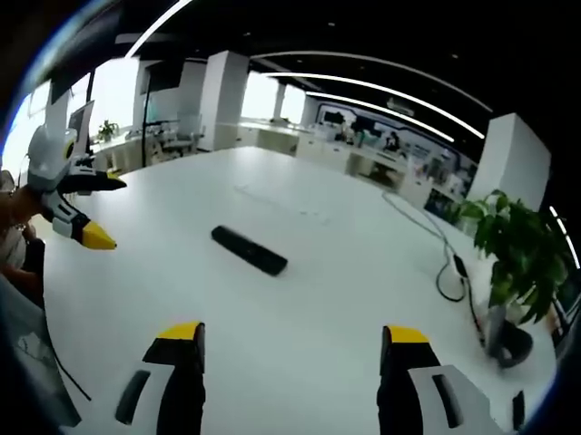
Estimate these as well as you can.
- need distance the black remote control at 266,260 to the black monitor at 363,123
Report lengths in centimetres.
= 521.8
